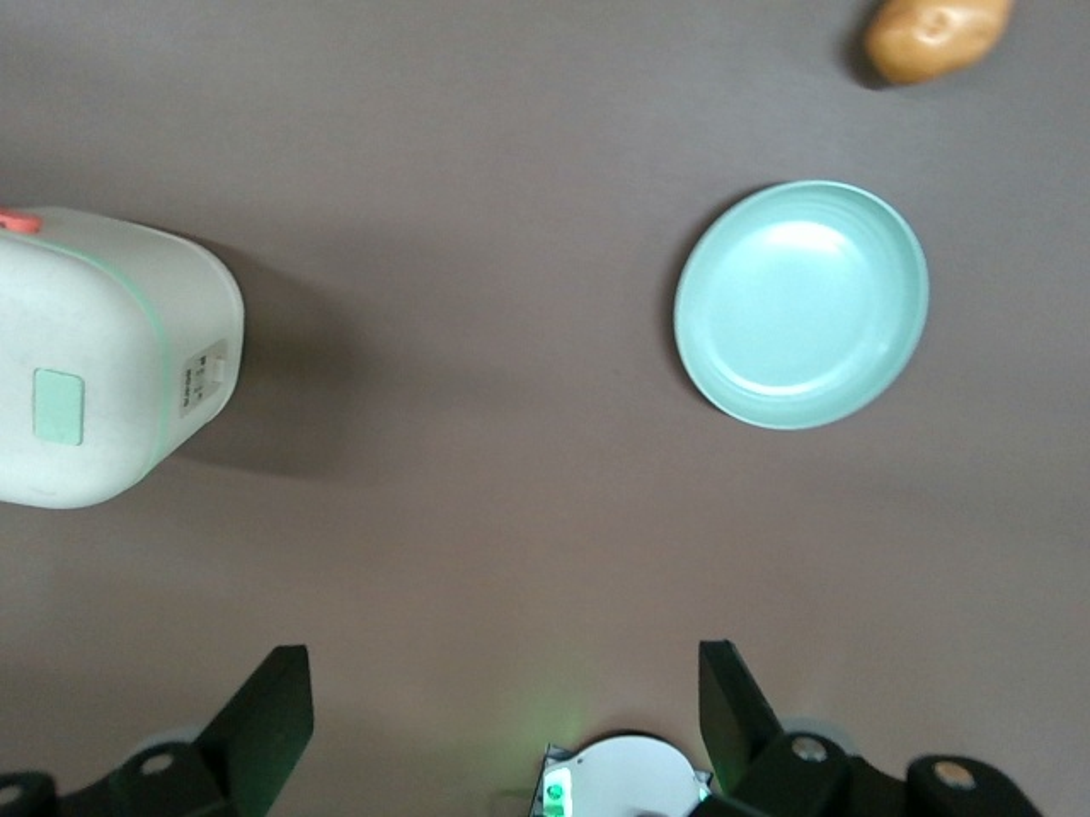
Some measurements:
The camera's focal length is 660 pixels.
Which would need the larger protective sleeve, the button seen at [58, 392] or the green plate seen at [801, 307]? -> the green plate
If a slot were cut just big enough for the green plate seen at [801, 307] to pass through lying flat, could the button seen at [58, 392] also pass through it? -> yes
